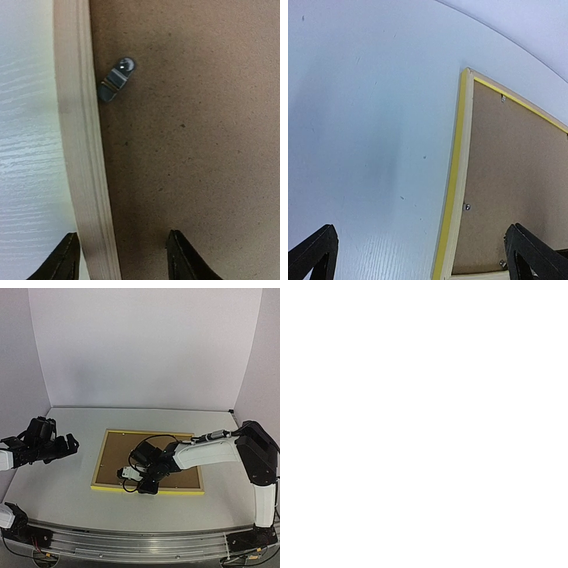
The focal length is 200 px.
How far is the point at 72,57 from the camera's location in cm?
7.4

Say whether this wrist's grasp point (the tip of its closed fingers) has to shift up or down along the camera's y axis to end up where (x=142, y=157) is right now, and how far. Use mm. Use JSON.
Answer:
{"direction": "up", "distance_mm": 44}

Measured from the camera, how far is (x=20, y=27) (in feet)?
0.25

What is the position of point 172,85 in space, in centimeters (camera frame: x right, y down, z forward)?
(1.6, -2.6, 9.3)

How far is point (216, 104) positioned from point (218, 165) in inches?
1.27

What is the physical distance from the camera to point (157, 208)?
0.09 m

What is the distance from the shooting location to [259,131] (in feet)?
0.35

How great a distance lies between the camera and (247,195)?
0.359 feet

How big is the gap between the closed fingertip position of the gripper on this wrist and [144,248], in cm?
1.2

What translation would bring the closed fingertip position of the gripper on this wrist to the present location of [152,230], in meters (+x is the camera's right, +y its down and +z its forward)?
(0.015, -0.007, 0.002)

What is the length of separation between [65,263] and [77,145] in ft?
0.16

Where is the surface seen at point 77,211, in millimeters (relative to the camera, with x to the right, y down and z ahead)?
(-26, 30, 77)

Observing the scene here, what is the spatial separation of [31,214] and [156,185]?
6.5 cm

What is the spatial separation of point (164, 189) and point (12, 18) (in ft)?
0.38

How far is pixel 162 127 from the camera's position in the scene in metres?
0.09

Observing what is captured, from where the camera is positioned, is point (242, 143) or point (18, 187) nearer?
point (18, 187)

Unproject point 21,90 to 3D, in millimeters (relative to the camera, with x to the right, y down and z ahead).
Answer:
(-55, -23, 80)

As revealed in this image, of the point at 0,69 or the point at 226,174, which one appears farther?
the point at 226,174

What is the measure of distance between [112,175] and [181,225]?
1.79 inches

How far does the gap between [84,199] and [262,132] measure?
106mm

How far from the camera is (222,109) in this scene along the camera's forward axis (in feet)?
0.33

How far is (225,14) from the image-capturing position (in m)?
0.10

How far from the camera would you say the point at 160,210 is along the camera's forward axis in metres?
0.09

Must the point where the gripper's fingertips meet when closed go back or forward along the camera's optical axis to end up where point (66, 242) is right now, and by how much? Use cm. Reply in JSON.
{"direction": "back", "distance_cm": 1.9}

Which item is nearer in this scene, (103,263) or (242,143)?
(103,263)
